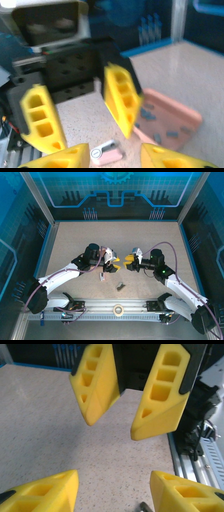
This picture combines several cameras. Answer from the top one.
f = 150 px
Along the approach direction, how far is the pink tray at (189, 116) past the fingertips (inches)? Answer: Roughly 9.2 in
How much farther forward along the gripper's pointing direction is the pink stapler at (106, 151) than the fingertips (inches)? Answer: Roughly 6.7 in
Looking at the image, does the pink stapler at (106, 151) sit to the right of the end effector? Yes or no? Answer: No
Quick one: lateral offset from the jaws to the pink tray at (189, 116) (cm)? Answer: Right by 18.3 cm
